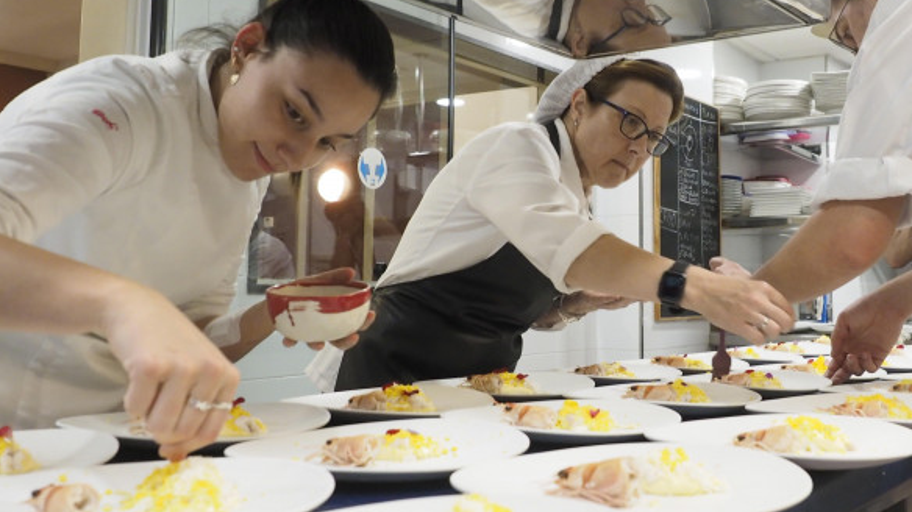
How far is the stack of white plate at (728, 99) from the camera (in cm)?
593.9
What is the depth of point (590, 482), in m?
0.884
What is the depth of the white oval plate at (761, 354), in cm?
289.8
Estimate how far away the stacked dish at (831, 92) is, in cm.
552.0
